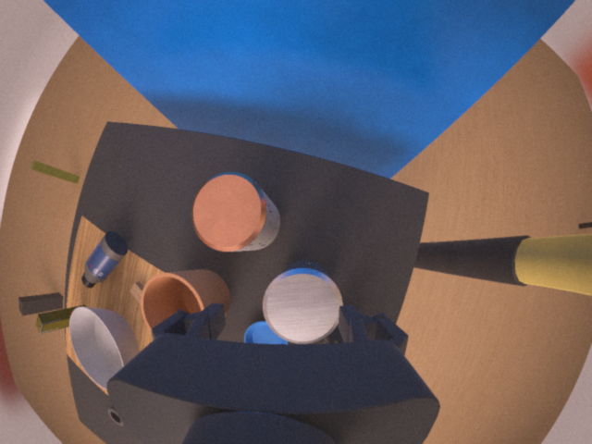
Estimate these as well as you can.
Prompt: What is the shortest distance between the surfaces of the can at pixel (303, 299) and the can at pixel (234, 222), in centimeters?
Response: 3.7

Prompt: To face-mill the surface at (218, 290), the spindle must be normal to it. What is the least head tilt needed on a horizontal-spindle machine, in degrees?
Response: 3

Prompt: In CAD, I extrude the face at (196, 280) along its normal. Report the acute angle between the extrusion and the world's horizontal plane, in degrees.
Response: 2

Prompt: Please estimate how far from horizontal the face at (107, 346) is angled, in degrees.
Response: 0

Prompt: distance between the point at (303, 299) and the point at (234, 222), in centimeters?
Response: 8.8

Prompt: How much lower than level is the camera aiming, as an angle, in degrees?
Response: 83

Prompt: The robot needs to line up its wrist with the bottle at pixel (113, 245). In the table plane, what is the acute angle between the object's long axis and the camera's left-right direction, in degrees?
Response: 39

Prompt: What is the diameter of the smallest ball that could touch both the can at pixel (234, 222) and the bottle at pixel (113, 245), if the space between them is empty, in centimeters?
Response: 18.3

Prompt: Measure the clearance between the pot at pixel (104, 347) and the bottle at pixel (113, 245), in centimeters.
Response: 3.6

